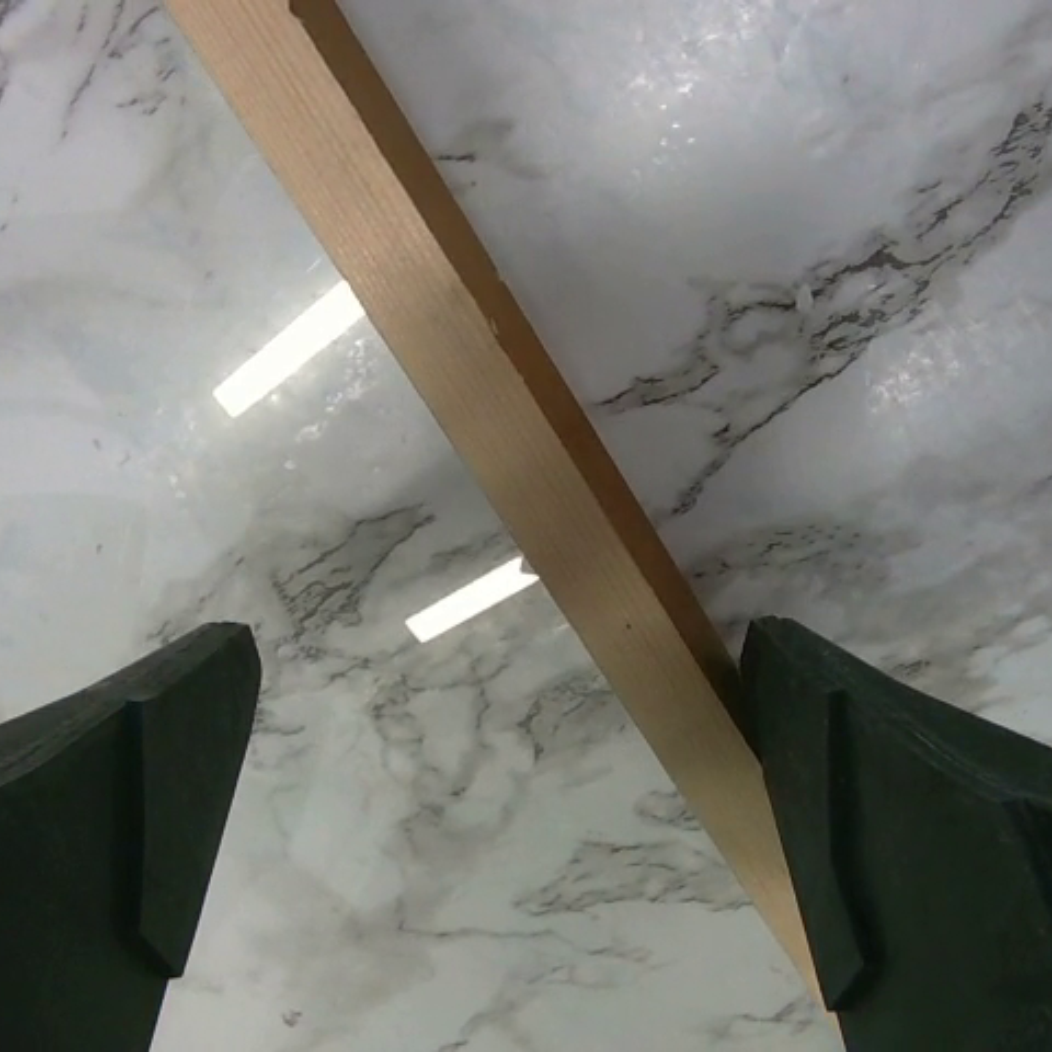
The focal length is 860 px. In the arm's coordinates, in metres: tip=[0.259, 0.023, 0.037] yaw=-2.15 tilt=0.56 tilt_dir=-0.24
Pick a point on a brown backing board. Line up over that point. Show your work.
Brown backing board: at (294, 71)
Going straight down, the gripper lands at: (525, 588)
Gap right in the image ≈ -0.029 m
Gap up in the image ≈ 0.090 m
Image right, in the arm's axes = (cos(yaw), sin(yaw)) = (cos(-2.15), sin(-2.15)) = (-0.547, -0.837)
Image up, in the arm's axes = (-sin(yaw), cos(yaw)) = (0.837, -0.547)
Move = gap right × image right + gap up × image up = -0.029 × (-0.547, -0.837) + 0.090 × (0.837, -0.547) = (0.091, -0.025) m
Goal = tip + move = (0.259, 0.023) + (0.091, -0.025) = (0.350, -0.002) m
Length of the move = √(0.091² + (-0.025)²) = 0.094 m
Lined up before moving (within 0.02 m)? 0.094 ≥ 0.02, so no
